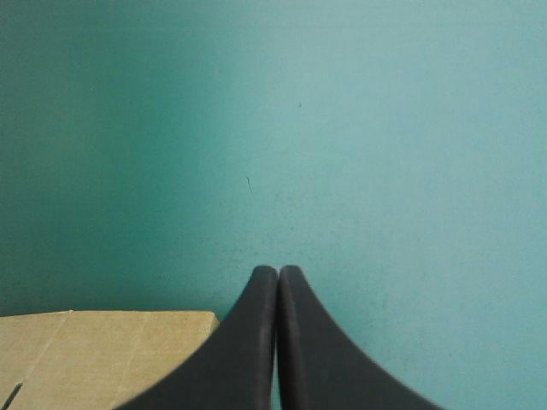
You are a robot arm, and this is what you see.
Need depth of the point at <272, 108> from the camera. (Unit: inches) Roughly 16 in.
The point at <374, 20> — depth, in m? 0.42 m.
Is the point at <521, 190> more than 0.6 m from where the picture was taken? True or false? False.
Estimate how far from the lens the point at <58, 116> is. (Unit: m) The camera is 0.43 m from the point at <58, 116>.
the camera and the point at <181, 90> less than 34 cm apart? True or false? False.
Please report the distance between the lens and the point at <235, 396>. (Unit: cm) Depth: 6 cm.
